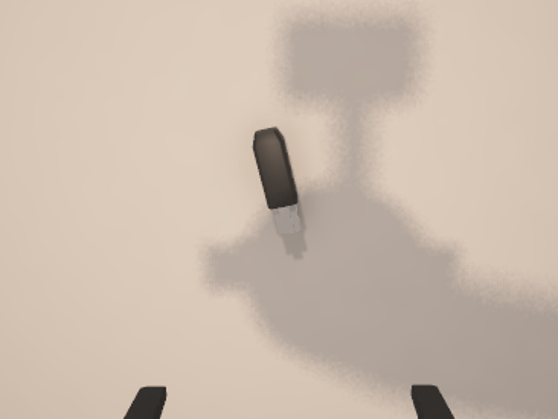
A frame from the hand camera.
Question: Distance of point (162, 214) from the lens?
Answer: roughly 310 mm

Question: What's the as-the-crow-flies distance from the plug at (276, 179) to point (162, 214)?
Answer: roughly 67 mm

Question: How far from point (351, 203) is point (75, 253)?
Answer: roughly 152 mm

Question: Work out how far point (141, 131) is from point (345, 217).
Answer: roughly 114 mm

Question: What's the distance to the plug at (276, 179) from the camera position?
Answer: roughly 288 mm

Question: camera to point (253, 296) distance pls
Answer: roughly 325 mm

